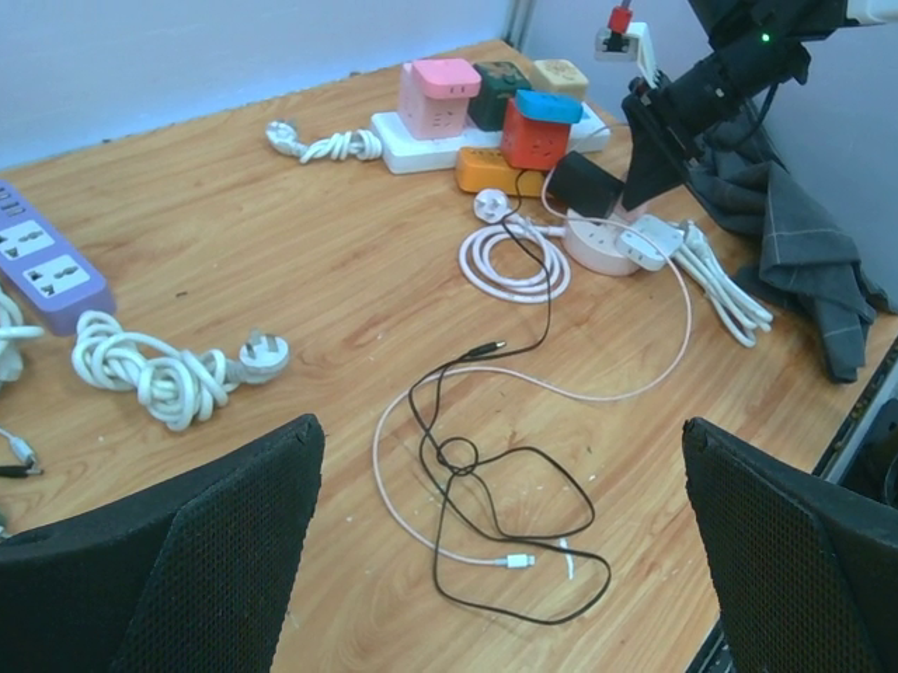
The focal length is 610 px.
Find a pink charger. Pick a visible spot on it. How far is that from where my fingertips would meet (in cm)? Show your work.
Where the fingertips would meet: pixel (497, 418), depth ≈ 14.9 cm
Pink charger: pixel (438, 80), depth ≈ 61.6 cm
Ahead = object depth - fingertip depth = 61.6 - 14.9 = 46.7 cm
Right of the fingertips ≈ -6.3 cm
Down from the fingertips ≈ -28.6 cm
Straight-line distance = √(ahead² + right² + down²) = √(46.7² + (-6.3)² + (-28.6)²) = 55.1 cm
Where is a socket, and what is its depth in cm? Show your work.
Location: (45, 267)
Edge pixels: (4, 275), (56, 229)
Size in the image = √((56 - 4)² + (275 - 229)²) = 69 px
Physical size ≈ 5.2 cm
Distance from the camera = focal length × physical size / size in the image = 610 × 5.2 / 69 = 46.0 cm
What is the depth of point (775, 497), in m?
0.092
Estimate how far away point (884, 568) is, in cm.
6.6
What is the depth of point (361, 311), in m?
0.547
